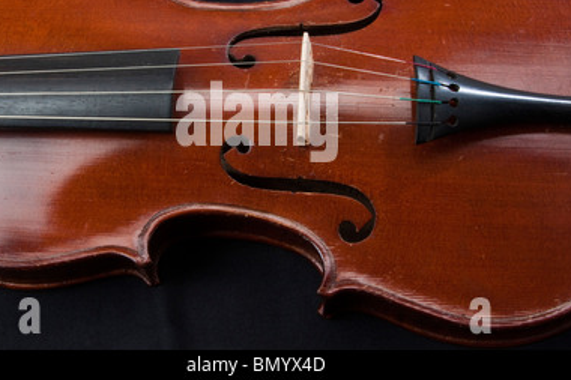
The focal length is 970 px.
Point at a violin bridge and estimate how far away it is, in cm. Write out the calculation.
Position in the image: (304, 93)
Edges: (302, 144), (305, 32)
Size in pixels = √((305 − 302)² + (144 − 32)²) = 112 px
Actual size ≈ 4.5 cm
Depth = focal length × actual size / size in pixels = 970 × 4.5 / 112 = 39.0 cm
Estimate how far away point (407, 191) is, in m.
0.39
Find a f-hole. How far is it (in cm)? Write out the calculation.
Position in the image: (310, 29)
Edges: (227, 56), (382, 0)
Size in pixels = √((382 − 227)² + (56 − 0)²) = 165 px
Actual size ≈ 7.1 cm
Depth = focal length × actual size / size in pixels = 970 × 7.1 / 165 = 41.7 cm
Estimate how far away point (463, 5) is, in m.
0.41
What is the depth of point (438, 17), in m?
0.41
